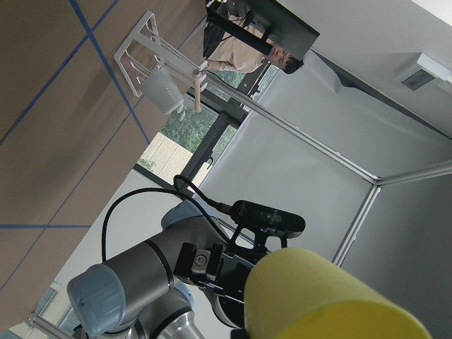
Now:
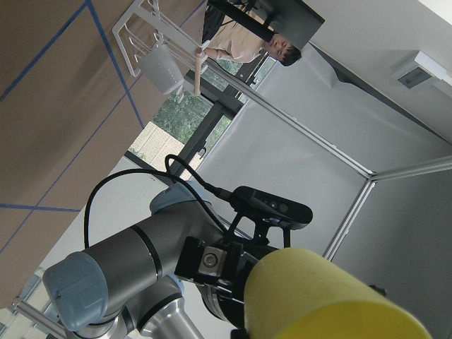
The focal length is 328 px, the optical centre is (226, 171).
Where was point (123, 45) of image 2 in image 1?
[125, 69]
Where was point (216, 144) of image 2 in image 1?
[222, 154]
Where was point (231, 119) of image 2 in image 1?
[236, 129]
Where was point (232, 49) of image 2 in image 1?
[234, 60]
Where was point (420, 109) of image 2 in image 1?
[426, 111]
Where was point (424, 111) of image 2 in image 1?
[430, 112]
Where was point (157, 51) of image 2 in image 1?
[158, 74]
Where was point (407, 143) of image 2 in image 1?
[415, 144]
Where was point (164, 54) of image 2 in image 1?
[164, 76]
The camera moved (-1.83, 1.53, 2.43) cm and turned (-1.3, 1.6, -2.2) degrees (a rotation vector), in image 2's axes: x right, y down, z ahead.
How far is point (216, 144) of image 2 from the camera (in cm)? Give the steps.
Same point in image 1: (222, 154)
Lens distortion: small
Corrected for the turn = (222, 154) rotated by (1.3, -1.6, 2.2) degrees = (214, 146)
Parallax in x = 214 − 216 = -2 px, too small to triangulate
Estimated depth ≈ 271.7 cm
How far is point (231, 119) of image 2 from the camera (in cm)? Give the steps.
Same point in image 1: (236, 129)
Lens distortion: small
Corrected for the turn = (236, 129) rotated by (1.3, -1.6, 2.2) degrees = (229, 122)
Parallax in y = 122 − 119 = 3 px, too small to triangulate
Estimated depth ≈ 284.4 cm
